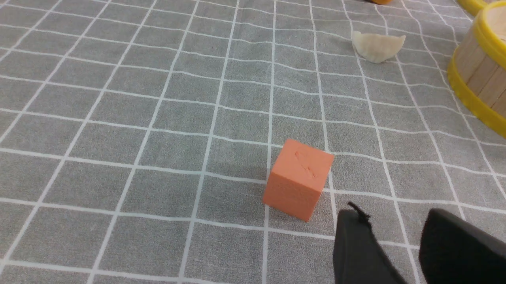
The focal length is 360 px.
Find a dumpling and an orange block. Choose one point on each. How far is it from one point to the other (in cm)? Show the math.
Dumpling: pixel (376, 46), depth ≈ 43.5 cm
Orange block: pixel (299, 172), depth ≈ 23.8 cm
Gap in the image plane ≈ 18.3 cm
Depth gap = 43.5 - 23.8 = 19.7 cm
Distance = √(gap in the image plane² + depth gap²) = √(18.3² + 19.7²) = 26.9 cm
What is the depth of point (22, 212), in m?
0.227
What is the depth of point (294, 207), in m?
0.250
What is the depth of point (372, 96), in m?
0.386
